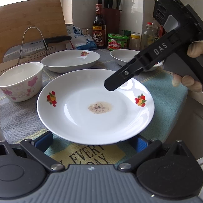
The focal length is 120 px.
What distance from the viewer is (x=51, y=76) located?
0.295m

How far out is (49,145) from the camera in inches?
4.75

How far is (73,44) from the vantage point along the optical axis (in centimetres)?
48.4

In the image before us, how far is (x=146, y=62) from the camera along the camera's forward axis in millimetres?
113

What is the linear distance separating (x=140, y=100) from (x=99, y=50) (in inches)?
17.03

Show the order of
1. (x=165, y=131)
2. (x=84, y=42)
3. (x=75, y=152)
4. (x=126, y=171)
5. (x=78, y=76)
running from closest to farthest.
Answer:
(x=126, y=171)
(x=75, y=152)
(x=165, y=131)
(x=78, y=76)
(x=84, y=42)

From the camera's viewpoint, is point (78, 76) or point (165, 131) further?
point (78, 76)

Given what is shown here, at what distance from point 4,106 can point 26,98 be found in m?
0.066

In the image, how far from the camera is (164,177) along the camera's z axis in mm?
46

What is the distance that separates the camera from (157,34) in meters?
0.528

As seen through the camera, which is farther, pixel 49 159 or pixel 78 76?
pixel 78 76

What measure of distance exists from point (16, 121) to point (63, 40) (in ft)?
1.332

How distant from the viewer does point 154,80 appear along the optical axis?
12.46 inches

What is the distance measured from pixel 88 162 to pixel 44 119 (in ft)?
0.252

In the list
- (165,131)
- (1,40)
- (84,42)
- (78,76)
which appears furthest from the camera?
(84,42)

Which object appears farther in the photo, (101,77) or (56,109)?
(101,77)

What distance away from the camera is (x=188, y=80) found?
0.150 m

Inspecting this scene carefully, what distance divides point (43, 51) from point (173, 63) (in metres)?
0.457

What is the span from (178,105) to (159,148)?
0.660 ft

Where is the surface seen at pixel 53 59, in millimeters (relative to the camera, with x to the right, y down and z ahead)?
(-162, -145, 358)

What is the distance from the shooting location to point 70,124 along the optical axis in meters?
0.160

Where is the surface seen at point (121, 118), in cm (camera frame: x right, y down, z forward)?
(3.0, 2.6, 17.6)

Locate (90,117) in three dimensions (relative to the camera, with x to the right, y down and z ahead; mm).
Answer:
(-16, 24, 177)
